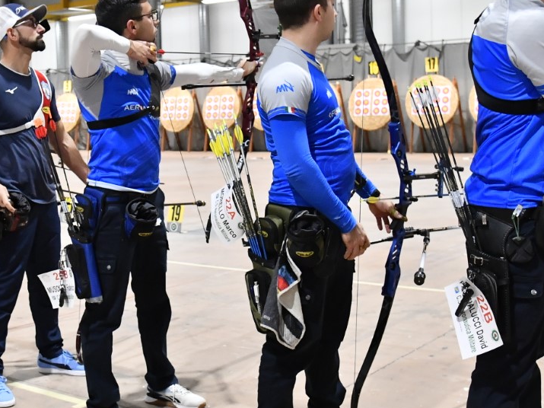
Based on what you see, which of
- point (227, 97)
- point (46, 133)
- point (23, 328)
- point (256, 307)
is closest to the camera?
point (256, 307)

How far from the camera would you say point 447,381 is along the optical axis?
10.8 ft

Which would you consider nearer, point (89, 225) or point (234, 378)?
point (89, 225)

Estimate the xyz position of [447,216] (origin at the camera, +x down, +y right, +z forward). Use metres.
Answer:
(0.10, 1.48, 7.43)

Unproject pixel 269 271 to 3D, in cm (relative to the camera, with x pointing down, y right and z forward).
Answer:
(19, -1, 237)

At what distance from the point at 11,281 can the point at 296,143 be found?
1441 mm

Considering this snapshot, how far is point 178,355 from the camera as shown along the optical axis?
3.66 m

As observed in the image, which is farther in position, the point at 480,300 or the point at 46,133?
the point at 46,133

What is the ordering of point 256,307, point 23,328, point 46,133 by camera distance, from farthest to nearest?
point 23,328 > point 46,133 > point 256,307

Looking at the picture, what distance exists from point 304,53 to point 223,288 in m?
2.86

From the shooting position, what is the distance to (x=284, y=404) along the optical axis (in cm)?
235

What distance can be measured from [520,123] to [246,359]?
6.35 feet

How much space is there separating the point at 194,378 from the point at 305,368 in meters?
0.99

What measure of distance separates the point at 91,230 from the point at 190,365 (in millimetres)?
995

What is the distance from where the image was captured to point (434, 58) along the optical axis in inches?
555

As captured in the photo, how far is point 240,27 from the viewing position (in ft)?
58.1

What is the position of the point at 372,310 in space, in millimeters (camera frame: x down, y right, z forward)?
(543, 507, 4466)

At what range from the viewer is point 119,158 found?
2.76 metres

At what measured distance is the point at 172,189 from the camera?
33.3 feet

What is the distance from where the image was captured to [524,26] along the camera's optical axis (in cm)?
191

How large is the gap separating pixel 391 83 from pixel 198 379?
1.44 meters

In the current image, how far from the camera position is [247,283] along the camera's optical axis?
7.96 feet
